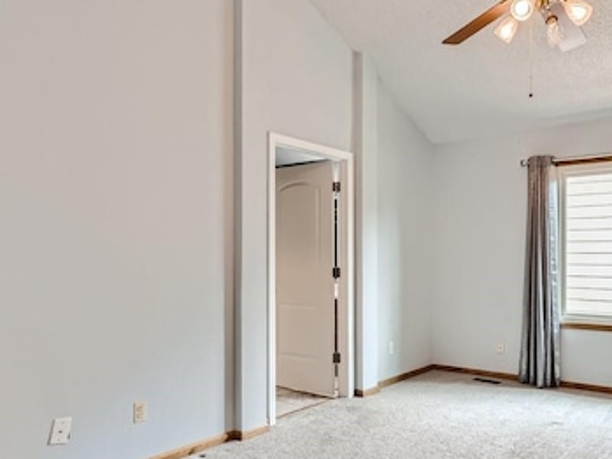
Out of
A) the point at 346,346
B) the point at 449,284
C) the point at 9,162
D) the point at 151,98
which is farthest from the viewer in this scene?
the point at 449,284

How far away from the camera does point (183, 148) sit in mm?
3647

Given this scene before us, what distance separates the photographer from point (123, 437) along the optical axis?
333 centimetres

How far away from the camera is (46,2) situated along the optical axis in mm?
3139

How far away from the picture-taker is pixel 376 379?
492cm

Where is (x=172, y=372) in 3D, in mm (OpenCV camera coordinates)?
(-788, 878, 3549)

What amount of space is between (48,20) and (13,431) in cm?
205

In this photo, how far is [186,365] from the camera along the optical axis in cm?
362

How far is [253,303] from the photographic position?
3905 mm

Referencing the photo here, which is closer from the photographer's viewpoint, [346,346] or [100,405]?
[100,405]

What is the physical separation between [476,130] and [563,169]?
94 centimetres

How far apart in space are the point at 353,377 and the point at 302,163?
191 centimetres

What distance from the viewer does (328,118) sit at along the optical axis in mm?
4587

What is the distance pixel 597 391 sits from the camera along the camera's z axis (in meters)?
4.58

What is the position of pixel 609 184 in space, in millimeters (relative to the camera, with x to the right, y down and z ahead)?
(2733, -410, 4680)

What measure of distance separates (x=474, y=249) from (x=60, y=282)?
12.3 ft

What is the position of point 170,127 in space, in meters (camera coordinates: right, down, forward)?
(-0.78, -0.61, 3.60)

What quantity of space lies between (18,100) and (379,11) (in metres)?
2.53

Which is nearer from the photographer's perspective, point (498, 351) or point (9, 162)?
point (9, 162)

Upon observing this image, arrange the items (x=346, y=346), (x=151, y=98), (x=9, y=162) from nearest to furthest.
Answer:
(x=9, y=162)
(x=151, y=98)
(x=346, y=346)

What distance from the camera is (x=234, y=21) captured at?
155 inches

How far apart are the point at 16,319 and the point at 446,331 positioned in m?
3.96
